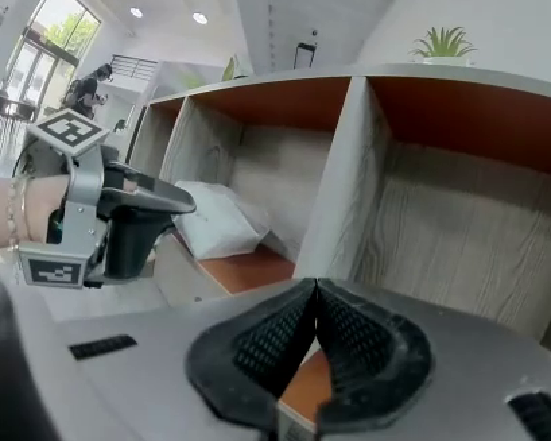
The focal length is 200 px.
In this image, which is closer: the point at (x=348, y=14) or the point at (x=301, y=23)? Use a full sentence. Between the point at (x=348, y=14) and the point at (x=301, y=23), the one closer to the camera is the point at (x=348, y=14).
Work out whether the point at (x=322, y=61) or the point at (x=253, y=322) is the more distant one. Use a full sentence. Of the point at (x=322, y=61) and the point at (x=253, y=322), the more remote from the camera is the point at (x=322, y=61).
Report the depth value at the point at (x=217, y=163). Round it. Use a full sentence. The point at (x=217, y=163) is at a depth of 0.4 m.
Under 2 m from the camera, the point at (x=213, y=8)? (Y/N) N
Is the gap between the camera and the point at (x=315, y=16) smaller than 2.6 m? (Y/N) Y
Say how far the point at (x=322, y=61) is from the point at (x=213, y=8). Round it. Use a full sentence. The estimated distance from the point at (x=213, y=8) to the point at (x=322, y=61) is 2.8 m.
